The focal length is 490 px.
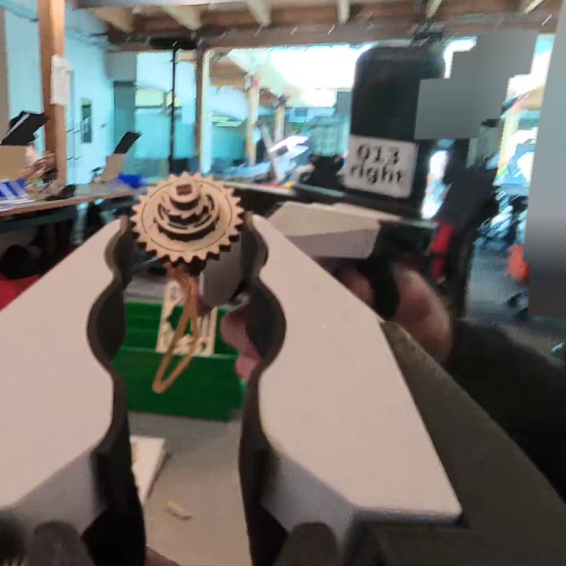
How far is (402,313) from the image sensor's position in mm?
254

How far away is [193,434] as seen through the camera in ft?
2.109

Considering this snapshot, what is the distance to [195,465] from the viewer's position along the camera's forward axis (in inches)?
22.82

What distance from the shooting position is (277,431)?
0.074 metres

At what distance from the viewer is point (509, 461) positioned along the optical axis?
76mm

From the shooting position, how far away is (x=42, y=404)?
71mm
